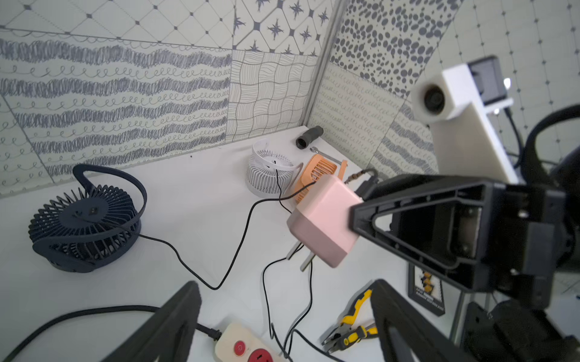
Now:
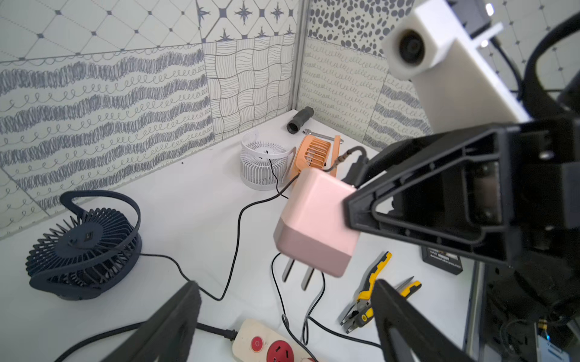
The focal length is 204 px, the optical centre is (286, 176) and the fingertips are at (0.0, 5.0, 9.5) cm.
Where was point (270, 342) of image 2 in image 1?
[252, 348]
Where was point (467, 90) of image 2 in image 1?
[472, 145]
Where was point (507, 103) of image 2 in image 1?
[503, 164]
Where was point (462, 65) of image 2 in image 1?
[472, 125]
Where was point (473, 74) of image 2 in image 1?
[479, 134]
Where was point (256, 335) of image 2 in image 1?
[239, 339]
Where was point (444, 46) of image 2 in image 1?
[460, 105]
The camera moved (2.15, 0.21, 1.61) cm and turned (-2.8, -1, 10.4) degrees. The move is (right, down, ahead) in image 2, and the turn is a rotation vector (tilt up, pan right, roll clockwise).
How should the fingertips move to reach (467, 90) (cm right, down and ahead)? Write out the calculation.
Same point in image 1: (472, 145)
Lens distortion: small, but non-square pixels can throw off triangulation
Depth ≈ 11.6 cm
Right of the camera ≈ 10.3 cm
Down from the camera ≈ -4.6 cm
Offset = (right, down, depth) - fingertips = (10.3, -4.6, 11.6) - (0.0, 5.0, 9.5) = (10.3, -9.6, 2.1) cm
Between the fingers? no
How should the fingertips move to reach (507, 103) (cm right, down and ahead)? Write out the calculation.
Same point in image 1: (503, 164)
Lens distortion: small, but non-square pixels can throw off triangulation
Depth ≈ 10.8 cm
Right of the camera ≈ 11.8 cm
Down from the camera ≈ -3.6 cm
Offset = (right, down, depth) - fingertips = (11.8, -3.6, 10.8) - (0.0, 5.0, 9.5) = (11.8, -8.6, 1.3) cm
Between the fingers? no
